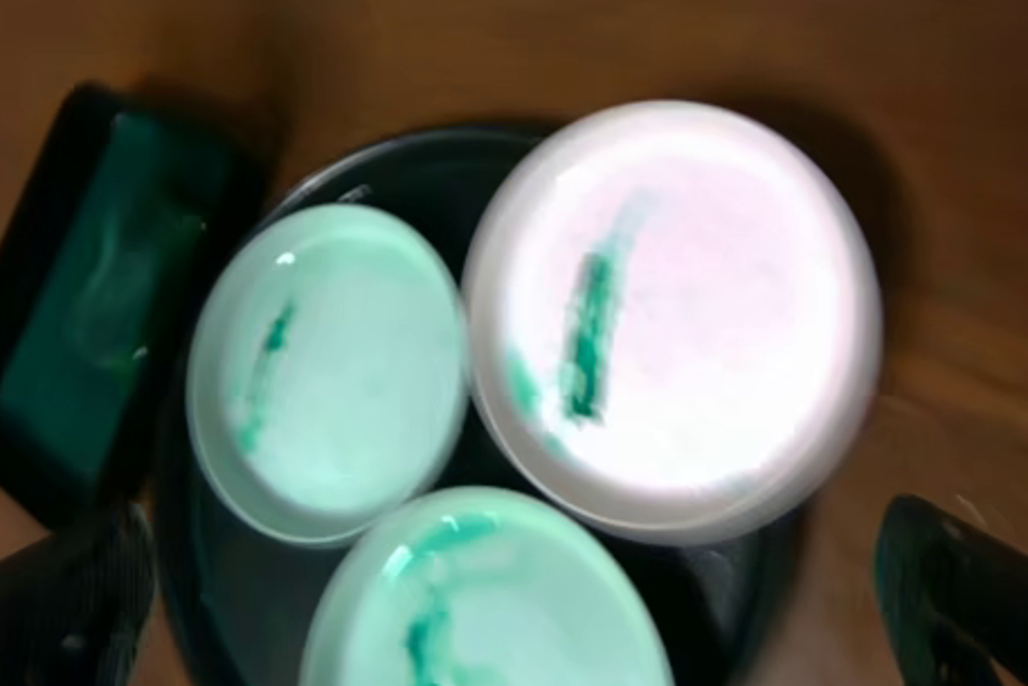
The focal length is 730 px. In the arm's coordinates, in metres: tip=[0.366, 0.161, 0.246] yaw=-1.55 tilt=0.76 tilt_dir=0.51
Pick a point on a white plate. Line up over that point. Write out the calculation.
White plate: pixel (684, 318)
Where the gripper would land: (729, 497)
Error right in the picture ≈ -0.015 m
Error up in the picture ≈ 0.076 m
Picture right, in the arm's axes = (cos(yaw), sin(yaw)) = (cos(-1.55), sin(-1.55)) = (0.021, -1.000)
Picture up, in the arm's axes = (-sin(yaw), cos(yaw)) = (1.000, 0.021)
Move = error right · picture right + error up · picture up = -0.015 · (0.021, -1.000) + 0.076 · (1.000, 0.021) = (0.076, 0.017) m
New position = tip + move = (0.366, 0.161) + (0.076, 0.017) = (0.442, 0.178) m
Distance to move = √(0.076² + 0.017²) = 0.078 m
Already lined up (within 0.02 m)? 0.078 ≥ 0.02, so no
